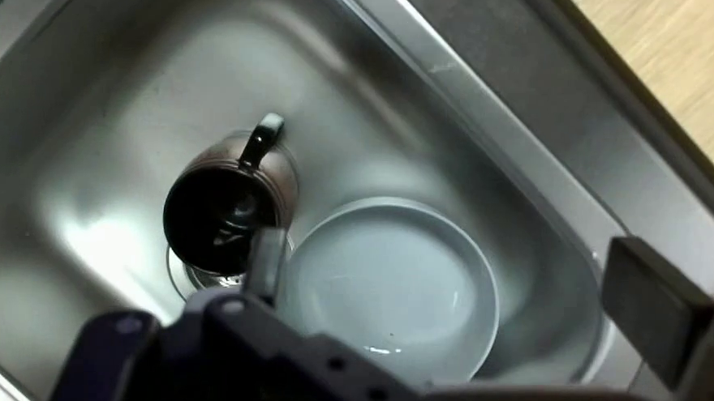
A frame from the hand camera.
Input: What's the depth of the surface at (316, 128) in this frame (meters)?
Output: about 0.505 metres
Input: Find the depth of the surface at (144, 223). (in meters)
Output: about 0.523 metres
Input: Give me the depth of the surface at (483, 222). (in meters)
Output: about 0.514 metres
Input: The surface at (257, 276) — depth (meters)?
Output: about 0.129 metres
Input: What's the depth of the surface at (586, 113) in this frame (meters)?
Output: about 0.365 metres
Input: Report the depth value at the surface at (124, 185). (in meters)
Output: about 0.514 metres
